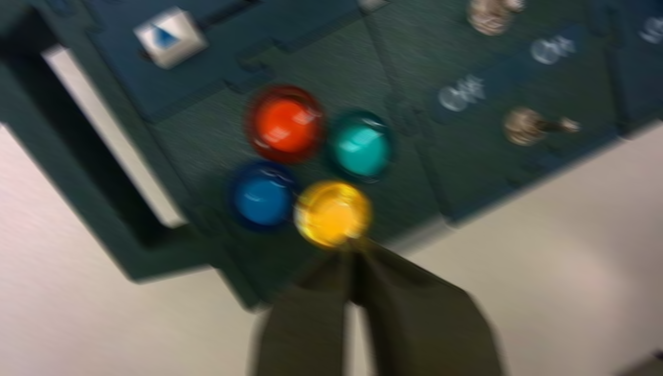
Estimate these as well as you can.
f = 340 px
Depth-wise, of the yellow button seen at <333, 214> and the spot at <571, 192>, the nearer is the yellow button seen at <333, 214>.
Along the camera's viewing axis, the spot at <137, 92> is thirteen centimetres out.
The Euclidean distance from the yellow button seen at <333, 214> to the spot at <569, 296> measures twenty-eight centimetres.
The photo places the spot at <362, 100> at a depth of fifteen centimetres.
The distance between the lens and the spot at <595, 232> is twenty-nine centimetres.
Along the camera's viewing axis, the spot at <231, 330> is twenty-six centimetres out.
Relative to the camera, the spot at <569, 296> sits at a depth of thirty-one centimetres.
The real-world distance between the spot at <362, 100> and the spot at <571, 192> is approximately twenty-three centimetres.
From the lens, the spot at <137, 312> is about twenty-five centimetres away.
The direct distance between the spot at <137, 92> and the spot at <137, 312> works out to nineteen centimetres.
